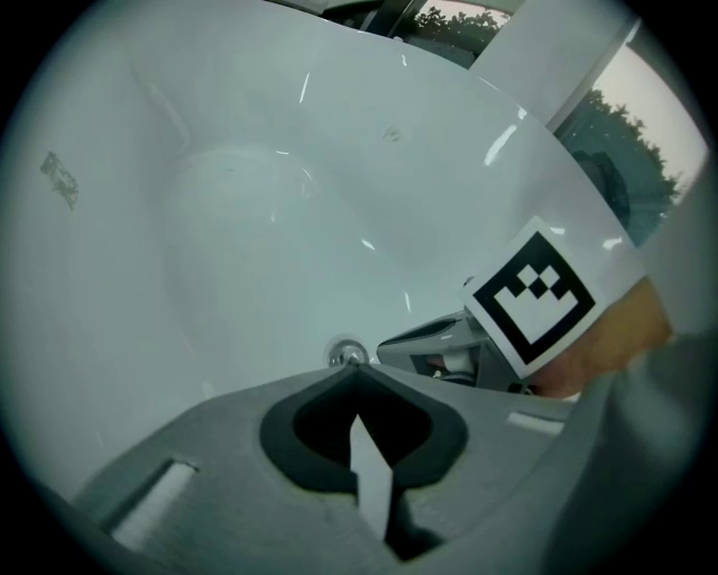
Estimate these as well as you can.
i need the depth for pixel (449,222)
(in centimetres) No need to be exact.
30 cm.
i need the depth for pixel (300,273)
(in centimetres) No need to be exact.
33 cm.
i need the depth for pixel (244,206)
(in centimetres) No need to be exact.
32 cm.
i need the depth for pixel (316,207)
(in centimetres) No need to be exact.
40 cm.
